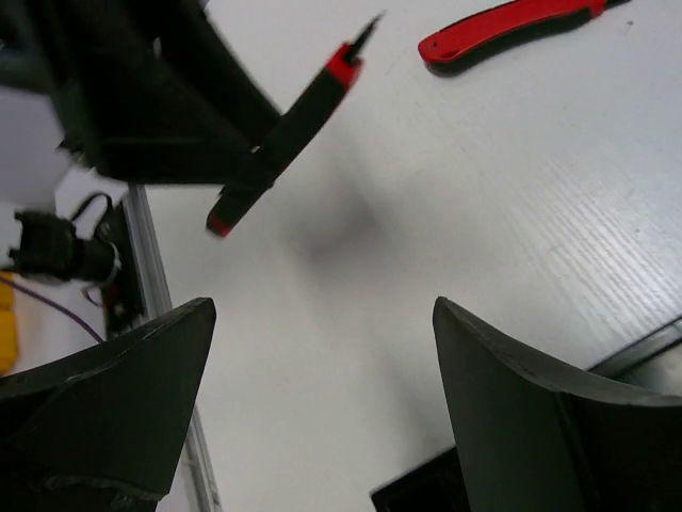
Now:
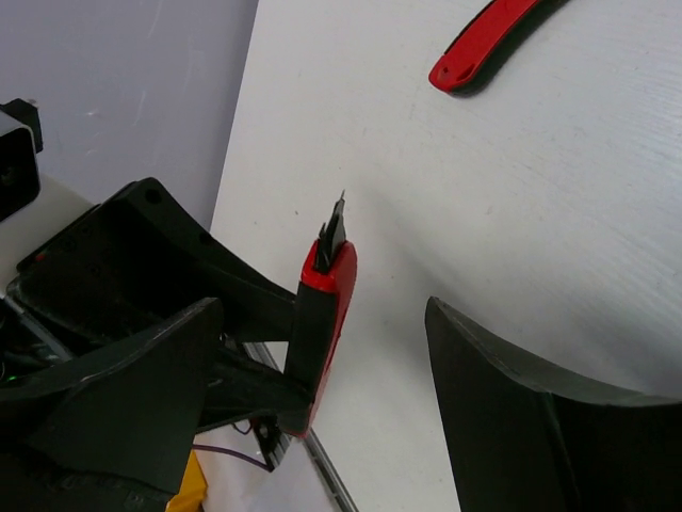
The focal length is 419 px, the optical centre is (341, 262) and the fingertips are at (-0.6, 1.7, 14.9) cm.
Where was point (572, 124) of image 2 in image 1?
[507, 129]
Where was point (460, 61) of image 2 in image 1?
[449, 43]
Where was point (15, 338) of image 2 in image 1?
out of view
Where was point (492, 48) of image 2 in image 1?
[478, 44]
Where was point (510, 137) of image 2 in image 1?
[460, 121]
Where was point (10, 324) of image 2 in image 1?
out of view
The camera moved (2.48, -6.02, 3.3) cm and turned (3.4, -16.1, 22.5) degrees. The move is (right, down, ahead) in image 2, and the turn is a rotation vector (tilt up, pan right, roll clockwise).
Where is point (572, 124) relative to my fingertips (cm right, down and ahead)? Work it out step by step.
Match in image 1: (507, 129)
Lens distortion: small
Without the rotation = (507, 129) rotated by (-3.4, 16.1, -22.5) degrees = (583, 54)
Parallax in y = 54 − 124 = -70 px
Pixels from centre = 54 − 262 = -208 px
Depth = (focal length × move down − pixels from centre × move ahead) ÷ parallax = (419 × (-6.02) − (-208) × 3.3) ÷ (-70) = (-2522.38 − (-686.4)) ÷ (-70) = -1835.98 ÷ (-70) = 26.2 cm
Right of the camera ≈ 14.7 cm
Down from the camera ≈ -8.7 cm
Offset = (right, down, depth) − fingertips = (14.7, -8.7, 26.2) − (-0.6, 1.7, 14.9) = (15.3, -10.4, 11.3) cm
Between the fingers? no
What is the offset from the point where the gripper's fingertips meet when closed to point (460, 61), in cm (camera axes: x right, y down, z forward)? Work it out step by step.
Match in image 1: (449, 43)
Lens distortion: small
Without the rotation = (449, 43) rotated by (-3.4, 16.1, -22.5) degrees = (481, 7)
Parallax in y = 7 − 61 = -54 px
Pixels from centre = 7 − 262 = -255 px
Depth = (focal length × move down − pixels from centre × move ahead) ÷ parallax = (419 × (-6.02) − (-255) × 3.3) ÷ (-54) = (-2522.38 − (-841.5)) ÷ (-54) = -1680.88 ÷ (-54) = 31.1 cm
Right of the camera ≈ 9.0 cm
Down from the camera ≈ -15.1 cm
Offset = (right, down, depth) − fingertips = (9.0, -15.1, 31.1) − (-0.6, 1.7, 14.9) = (9.6, -16.8, 16.2) cm
Between the fingers? no
